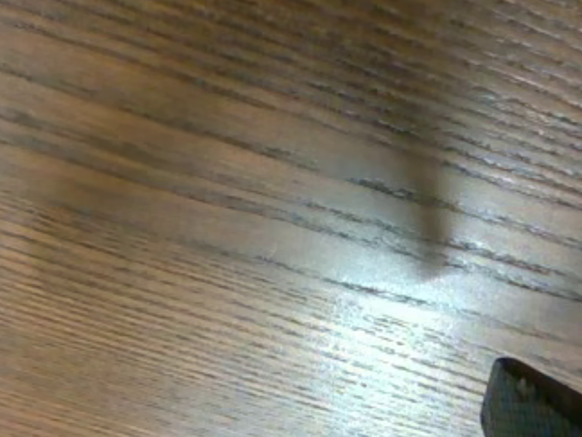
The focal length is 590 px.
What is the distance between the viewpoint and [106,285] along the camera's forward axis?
10.7 cm

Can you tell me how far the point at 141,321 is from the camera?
11.2 cm

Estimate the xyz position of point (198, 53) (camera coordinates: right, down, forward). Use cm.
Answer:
(-1.4, -2.4, 8.4)

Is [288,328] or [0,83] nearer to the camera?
[0,83]

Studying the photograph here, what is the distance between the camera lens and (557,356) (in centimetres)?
12.5

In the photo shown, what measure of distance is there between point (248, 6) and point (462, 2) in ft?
0.098

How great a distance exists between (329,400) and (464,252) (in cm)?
4.4

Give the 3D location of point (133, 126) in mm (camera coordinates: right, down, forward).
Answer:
(-25, -15, 90)

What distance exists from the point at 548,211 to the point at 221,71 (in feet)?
0.197

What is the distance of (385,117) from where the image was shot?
0.093 meters

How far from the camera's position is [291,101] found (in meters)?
0.090

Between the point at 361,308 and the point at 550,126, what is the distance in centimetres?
4.5

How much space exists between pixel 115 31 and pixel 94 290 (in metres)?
0.050

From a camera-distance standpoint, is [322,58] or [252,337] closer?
[322,58]

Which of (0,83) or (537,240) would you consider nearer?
(0,83)

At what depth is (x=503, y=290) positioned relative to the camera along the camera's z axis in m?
0.114

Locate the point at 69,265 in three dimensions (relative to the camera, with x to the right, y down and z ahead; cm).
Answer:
(-4.1, 0.9, 10.3)

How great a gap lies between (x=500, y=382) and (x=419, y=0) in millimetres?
60

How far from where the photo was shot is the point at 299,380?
0.408 ft

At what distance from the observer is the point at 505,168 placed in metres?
0.100

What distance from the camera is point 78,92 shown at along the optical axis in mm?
85
